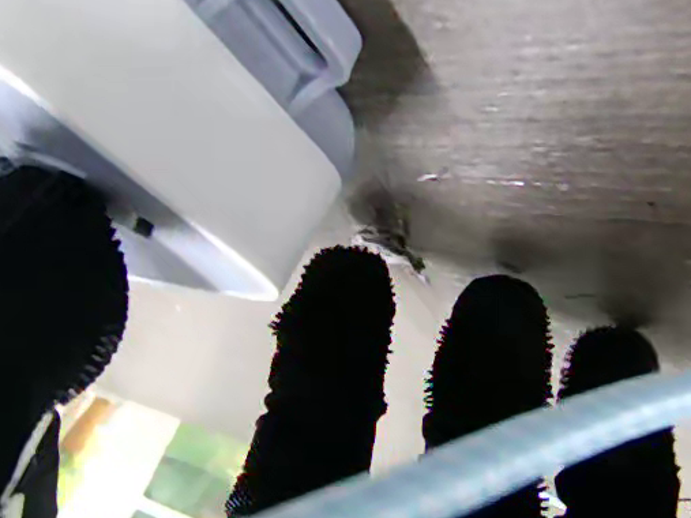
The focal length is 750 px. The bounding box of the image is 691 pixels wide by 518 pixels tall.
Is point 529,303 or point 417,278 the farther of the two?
point 417,278

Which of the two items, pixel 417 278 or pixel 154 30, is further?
pixel 417 278

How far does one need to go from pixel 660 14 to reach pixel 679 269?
4.7cm

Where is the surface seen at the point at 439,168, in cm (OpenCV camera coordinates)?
(1.4, -1.3, 10.5)

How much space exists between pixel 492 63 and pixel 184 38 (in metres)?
0.033

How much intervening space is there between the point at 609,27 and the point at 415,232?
0.065m

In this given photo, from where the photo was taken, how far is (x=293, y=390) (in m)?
0.110

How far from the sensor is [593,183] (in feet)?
0.299

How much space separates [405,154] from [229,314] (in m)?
0.156

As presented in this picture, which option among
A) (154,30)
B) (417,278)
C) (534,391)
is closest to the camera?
(154,30)

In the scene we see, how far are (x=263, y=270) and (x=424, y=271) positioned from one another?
5.6cm

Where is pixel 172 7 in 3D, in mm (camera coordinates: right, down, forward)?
(-17, -26, 79)

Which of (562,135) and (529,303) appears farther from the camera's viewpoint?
(529,303)

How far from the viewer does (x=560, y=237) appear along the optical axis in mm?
107

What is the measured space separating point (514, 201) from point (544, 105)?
0.023 metres

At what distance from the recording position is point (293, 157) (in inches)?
3.60

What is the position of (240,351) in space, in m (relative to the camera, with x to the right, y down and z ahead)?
(-0.041, 0.037, 0.304)

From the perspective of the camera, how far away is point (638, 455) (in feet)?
0.356

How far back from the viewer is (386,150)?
4.23 inches

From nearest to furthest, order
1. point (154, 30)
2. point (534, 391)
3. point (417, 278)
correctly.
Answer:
point (154, 30), point (534, 391), point (417, 278)

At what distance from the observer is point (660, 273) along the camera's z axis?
4.05 inches

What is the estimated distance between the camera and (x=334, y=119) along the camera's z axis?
0.315 ft

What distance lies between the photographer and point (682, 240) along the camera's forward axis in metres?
0.093
